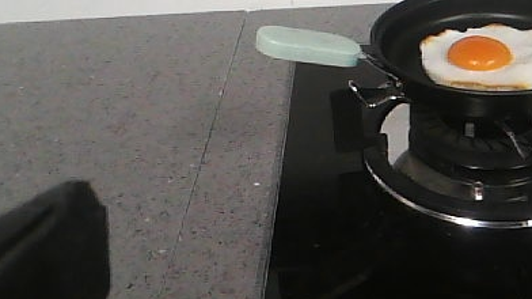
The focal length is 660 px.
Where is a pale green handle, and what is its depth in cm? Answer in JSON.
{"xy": [287, 44], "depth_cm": 38.5}
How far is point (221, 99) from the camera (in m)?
0.563
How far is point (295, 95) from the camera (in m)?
0.559
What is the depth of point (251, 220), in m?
0.431
